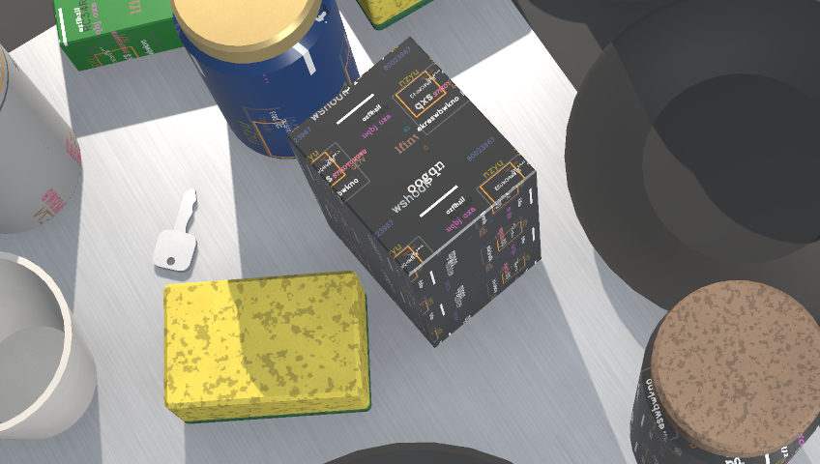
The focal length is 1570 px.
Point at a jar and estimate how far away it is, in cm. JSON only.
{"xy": [728, 379], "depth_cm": 55.2}
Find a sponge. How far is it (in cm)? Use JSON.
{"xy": [266, 347], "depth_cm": 68.0}
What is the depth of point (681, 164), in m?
0.72
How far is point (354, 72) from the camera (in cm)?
72.3
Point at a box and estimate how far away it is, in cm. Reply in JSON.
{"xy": [422, 189], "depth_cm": 60.6}
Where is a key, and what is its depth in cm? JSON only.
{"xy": [178, 240], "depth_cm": 73.6}
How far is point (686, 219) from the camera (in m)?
0.71
